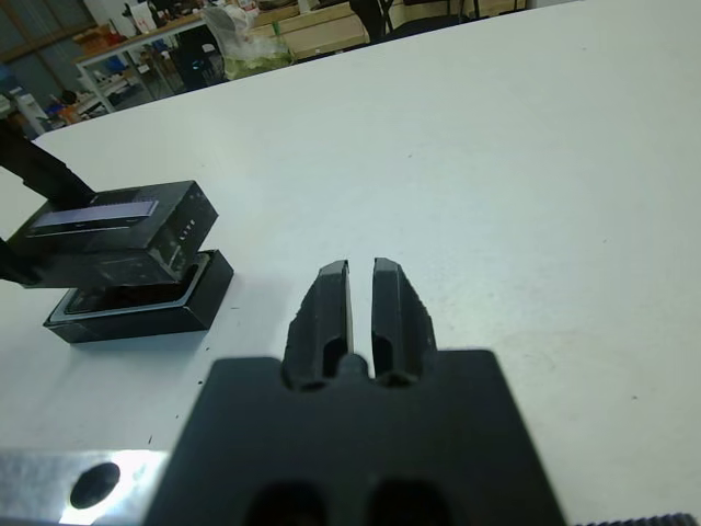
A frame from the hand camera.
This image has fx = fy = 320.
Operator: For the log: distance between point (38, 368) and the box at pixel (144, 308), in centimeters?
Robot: 9.5 centimeters.
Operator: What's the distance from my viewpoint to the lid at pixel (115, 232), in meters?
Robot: 0.161 meters.
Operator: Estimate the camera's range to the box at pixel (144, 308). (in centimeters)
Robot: 18.5 centimeters.
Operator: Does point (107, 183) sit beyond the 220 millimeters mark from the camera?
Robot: Yes.
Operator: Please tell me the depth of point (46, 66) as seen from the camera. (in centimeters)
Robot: 340.1 centimeters.
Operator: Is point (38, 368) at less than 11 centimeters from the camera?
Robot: No.
